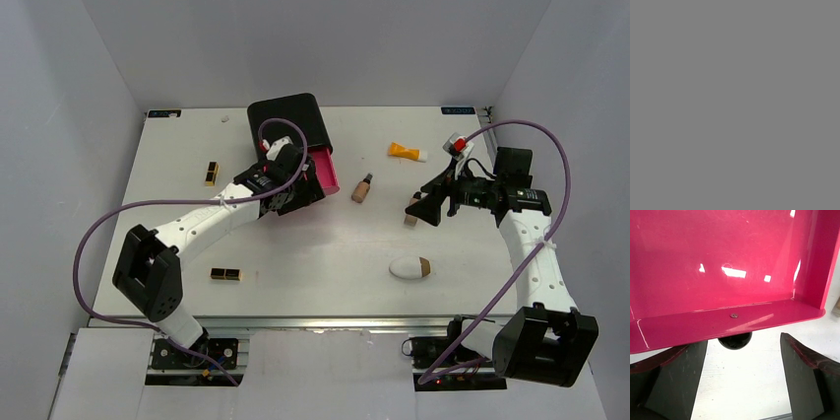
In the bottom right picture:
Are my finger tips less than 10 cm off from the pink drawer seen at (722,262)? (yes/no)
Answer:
Yes.
